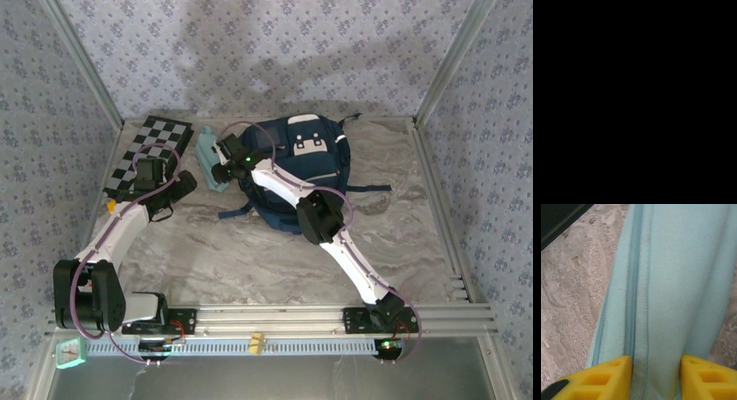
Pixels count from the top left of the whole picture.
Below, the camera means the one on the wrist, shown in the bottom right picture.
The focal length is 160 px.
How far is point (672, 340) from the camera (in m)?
0.082
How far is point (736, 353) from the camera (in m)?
0.112
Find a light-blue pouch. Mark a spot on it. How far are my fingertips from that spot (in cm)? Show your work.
Where the fingertips would meet: at (655, 362), depth ~ 9.3 cm
Light-blue pouch: at (677, 285), depth ~ 8.3 cm
Forward = object depth - fingertip depth = 8.3 - 9.3 = -1.0 cm
Right of the fingertips ~ 1.1 cm
Down from the fingertips ~ -4.4 cm
Distance = sqrt(forward**2 + right**2 + down**2) = sqrt((-1.0)**2 + 1.1**2 + (-4.4)**2) = 4.6 cm
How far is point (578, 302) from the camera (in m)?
0.152
